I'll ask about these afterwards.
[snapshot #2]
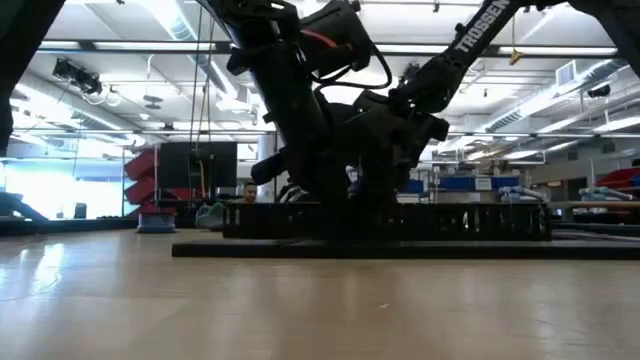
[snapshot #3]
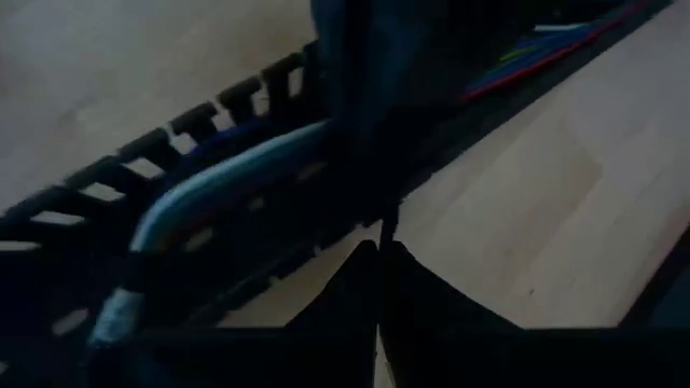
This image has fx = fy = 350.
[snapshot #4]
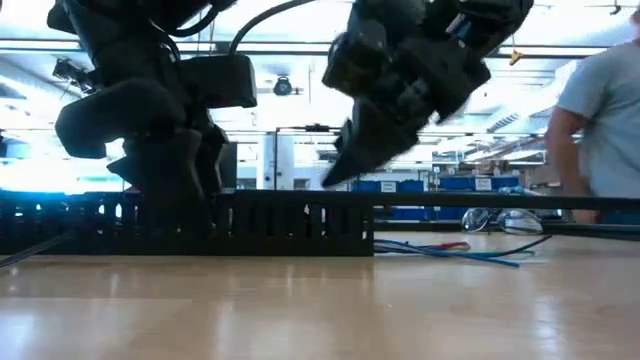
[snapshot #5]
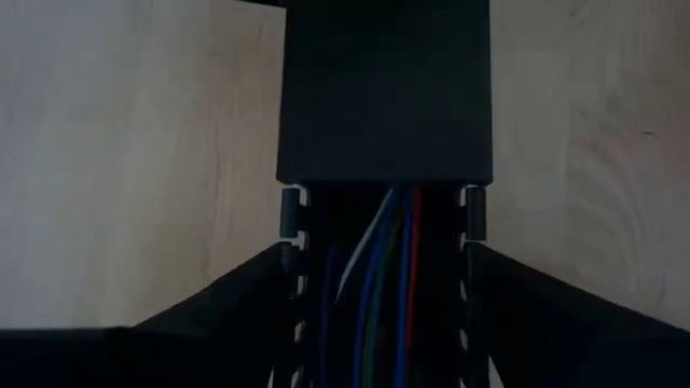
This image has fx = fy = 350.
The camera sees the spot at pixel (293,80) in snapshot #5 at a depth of 0.096 m.
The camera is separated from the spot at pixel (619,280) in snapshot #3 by 0.160 m.
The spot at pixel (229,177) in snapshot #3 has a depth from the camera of 0.101 m.
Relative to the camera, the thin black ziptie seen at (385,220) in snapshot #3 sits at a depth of 0.147 m.
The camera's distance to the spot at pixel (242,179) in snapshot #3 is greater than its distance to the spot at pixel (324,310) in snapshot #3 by 0.039 m.
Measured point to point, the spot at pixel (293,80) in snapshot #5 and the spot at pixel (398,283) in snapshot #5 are 0.066 m apart.
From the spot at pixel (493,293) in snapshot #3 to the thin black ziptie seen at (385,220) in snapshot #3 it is 0.057 m.
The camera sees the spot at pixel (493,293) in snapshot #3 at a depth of 0.150 m.
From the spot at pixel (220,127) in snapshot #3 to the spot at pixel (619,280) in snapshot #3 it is 0.190 m.
